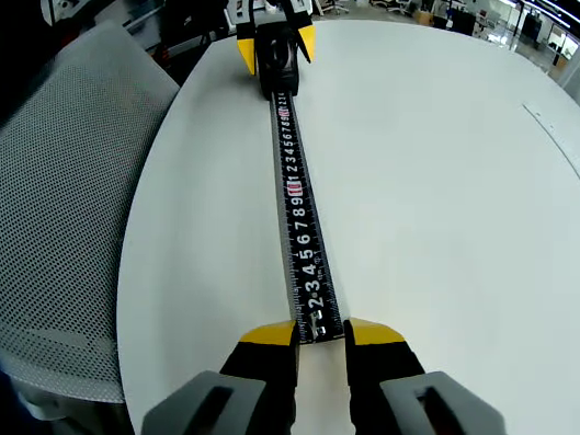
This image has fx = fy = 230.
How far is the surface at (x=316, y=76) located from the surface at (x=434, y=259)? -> 0.264 metres
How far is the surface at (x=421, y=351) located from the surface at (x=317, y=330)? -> 0.067 metres
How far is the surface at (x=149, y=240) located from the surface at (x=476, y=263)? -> 0.259 metres
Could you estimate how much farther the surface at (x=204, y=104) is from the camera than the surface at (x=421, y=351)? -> 0.165 metres
